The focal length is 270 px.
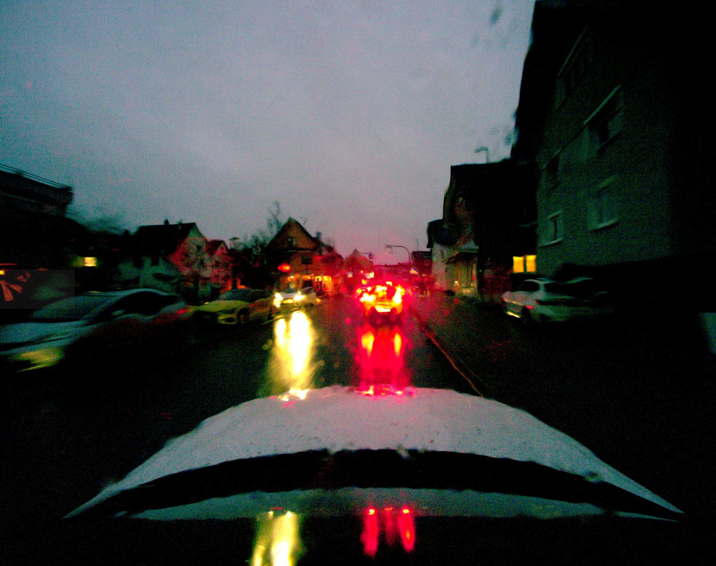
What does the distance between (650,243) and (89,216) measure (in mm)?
17461

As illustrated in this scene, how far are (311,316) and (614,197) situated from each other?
16.8 meters

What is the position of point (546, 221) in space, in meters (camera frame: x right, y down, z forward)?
(8.22, -2.63, 11.74)

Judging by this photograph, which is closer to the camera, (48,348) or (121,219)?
(48,348)

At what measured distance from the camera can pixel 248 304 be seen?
1109cm

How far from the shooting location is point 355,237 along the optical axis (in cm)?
3941

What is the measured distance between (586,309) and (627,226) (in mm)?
2370

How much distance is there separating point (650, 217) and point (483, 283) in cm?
1233

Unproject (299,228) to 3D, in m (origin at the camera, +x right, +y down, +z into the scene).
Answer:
(-9.88, -9.02, 46.65)

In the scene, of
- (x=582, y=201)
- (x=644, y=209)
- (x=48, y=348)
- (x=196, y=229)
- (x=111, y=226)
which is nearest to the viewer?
(x=48, y=348)

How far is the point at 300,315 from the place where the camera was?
60.6 ft

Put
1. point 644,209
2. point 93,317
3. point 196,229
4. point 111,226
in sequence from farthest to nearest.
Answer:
1. point 196,229
2. point 111,226
3. point 644,209
4. point 93,317

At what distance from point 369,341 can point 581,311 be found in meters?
6.96

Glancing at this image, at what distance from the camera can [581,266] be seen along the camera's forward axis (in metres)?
8.96

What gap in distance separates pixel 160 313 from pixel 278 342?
3.06m

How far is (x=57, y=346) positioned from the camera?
16.4ft

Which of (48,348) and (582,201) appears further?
(582,201)

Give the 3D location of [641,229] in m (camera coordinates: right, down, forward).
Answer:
(6.67, -1.24, 6.28)

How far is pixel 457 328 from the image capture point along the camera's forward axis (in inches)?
334

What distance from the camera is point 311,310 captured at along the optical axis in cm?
1986

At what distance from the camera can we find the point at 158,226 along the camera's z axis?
41012 mm

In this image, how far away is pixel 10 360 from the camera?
4768 mm
